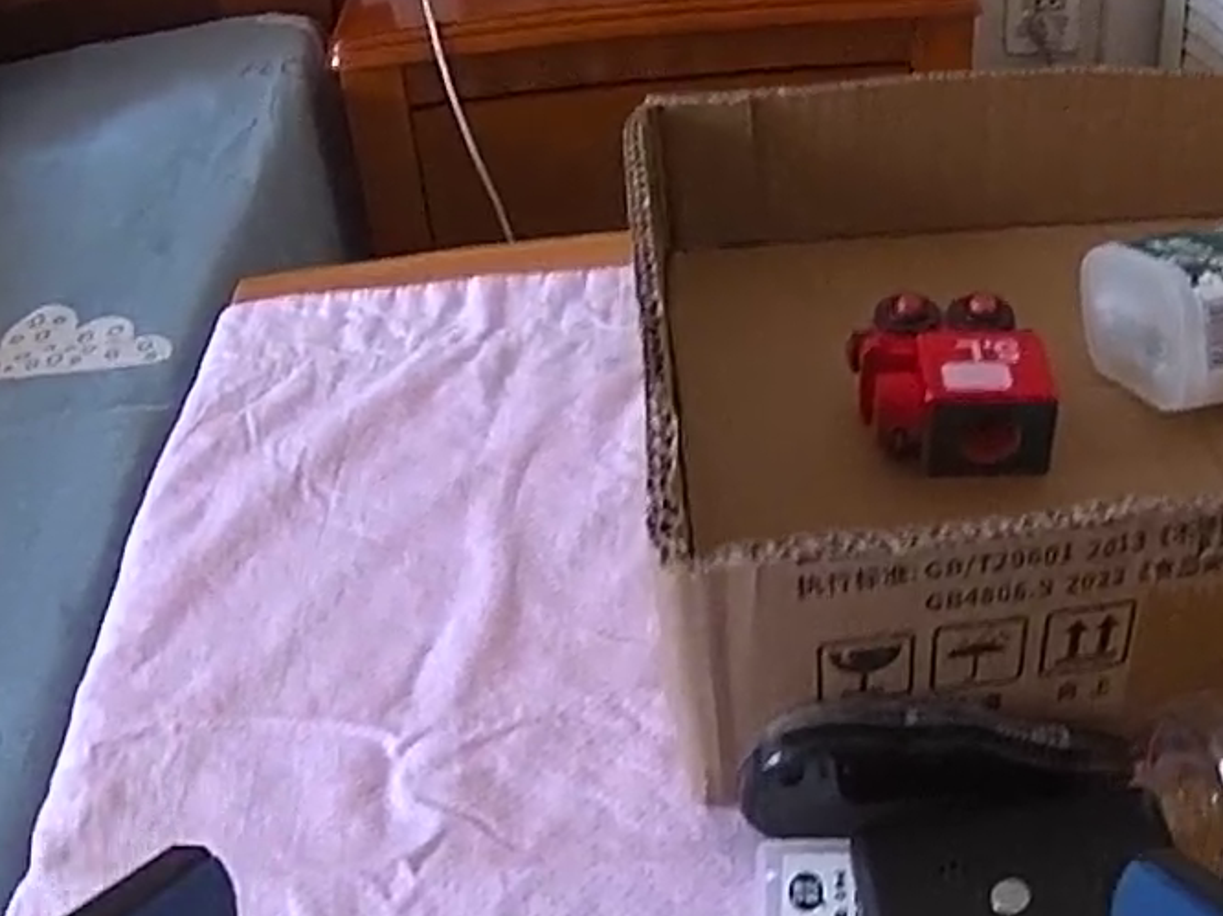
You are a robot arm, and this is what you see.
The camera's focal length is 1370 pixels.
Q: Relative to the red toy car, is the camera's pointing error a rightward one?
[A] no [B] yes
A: [A]
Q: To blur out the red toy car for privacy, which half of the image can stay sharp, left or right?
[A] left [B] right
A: [A]
